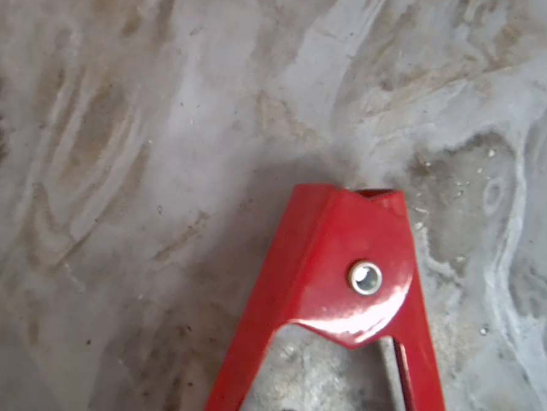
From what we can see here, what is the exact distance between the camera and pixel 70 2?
10.0 cm

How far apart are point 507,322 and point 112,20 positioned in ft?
0.427

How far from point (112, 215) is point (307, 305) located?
0.053 m

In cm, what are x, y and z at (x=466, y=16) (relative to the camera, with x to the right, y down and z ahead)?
(4.9, -4.7, 12.8)

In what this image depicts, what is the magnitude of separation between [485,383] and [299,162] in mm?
74

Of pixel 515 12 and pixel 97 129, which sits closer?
pixel 97 129

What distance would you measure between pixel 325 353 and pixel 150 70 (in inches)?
3.33

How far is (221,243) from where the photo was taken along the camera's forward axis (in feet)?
0.363

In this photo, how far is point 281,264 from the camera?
4.04 inches

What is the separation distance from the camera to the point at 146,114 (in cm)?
10.6

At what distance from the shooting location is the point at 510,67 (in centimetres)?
13.1

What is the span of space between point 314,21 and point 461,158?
5.2 cm

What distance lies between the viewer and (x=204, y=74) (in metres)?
0.109

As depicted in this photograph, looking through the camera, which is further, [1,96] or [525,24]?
[525,24]

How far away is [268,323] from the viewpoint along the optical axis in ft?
0.322

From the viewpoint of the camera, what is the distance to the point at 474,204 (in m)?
0.128

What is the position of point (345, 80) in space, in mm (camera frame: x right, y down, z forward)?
(17, -31, 119)

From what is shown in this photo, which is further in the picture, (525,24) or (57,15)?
(525,24)

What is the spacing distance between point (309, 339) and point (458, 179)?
0.057 meters

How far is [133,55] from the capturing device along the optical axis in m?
0.105

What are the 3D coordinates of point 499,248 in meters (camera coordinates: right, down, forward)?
(0.057, 0.011, 0.130)
